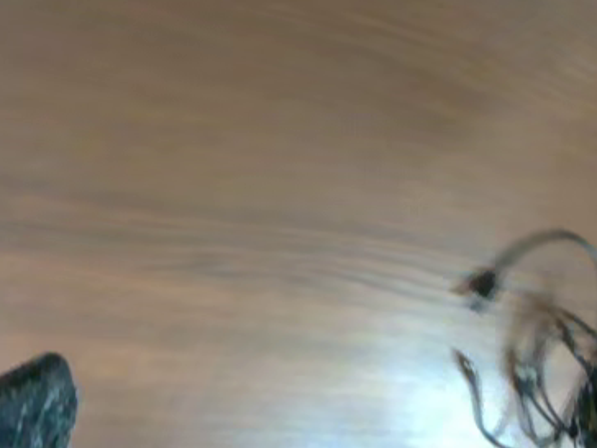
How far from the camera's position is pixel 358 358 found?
0.398m

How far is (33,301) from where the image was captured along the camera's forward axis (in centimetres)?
33.1

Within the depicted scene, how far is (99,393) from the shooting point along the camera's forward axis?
35.2cm

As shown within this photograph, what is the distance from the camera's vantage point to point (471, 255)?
1.335 feet

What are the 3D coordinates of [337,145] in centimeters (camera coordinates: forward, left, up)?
(36.2, -2.7, 5.4)

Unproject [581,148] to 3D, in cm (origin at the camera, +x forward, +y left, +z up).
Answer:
(41.7, -23.2, 6.2)

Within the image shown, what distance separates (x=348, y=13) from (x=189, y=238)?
18.1 cm

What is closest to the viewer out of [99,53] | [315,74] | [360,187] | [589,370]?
[99,53]

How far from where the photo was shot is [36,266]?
12.91 inches

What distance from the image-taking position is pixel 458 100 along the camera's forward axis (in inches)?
14.92

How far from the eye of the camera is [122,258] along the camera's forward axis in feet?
1.114

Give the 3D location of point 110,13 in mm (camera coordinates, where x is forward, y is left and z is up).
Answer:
(311, 108, 122)

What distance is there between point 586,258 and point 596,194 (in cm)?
5.5

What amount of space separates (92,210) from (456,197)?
0.251 m

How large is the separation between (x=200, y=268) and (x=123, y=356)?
7.4cm

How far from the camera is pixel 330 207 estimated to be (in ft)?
1.210

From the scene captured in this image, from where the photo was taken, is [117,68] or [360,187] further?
[360,187]

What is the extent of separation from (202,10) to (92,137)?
0.330 feet

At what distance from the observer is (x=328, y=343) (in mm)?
389

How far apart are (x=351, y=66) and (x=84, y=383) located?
0.267 meters

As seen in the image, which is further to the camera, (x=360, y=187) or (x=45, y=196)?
(x=360, y=187)

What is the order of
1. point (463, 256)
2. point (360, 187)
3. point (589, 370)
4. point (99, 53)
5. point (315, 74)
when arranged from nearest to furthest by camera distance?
point (99, 53)
point (315, 74)
point (360, 187)
point (463, 256)
point (589, 370)

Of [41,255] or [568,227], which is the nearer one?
[41,255]
